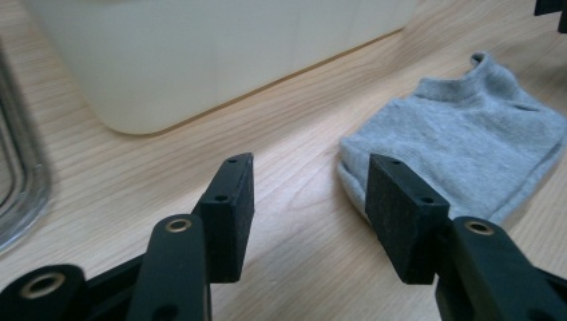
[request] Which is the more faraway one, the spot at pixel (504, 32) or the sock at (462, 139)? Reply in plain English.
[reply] The spot at pixel (504, 32), I'd say.
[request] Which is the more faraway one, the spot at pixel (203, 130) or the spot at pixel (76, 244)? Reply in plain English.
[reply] The spot at pixel (203, 130), I'd say.
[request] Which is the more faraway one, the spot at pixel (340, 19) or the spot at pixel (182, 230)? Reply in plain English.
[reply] The spot at pixel (340, 19), I'd say.
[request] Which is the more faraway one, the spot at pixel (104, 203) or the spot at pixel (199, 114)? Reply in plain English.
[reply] The spot at pixel (199, 114), I'd say.
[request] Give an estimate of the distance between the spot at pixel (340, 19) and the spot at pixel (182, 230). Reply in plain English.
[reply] About 180 mm, straight-line.
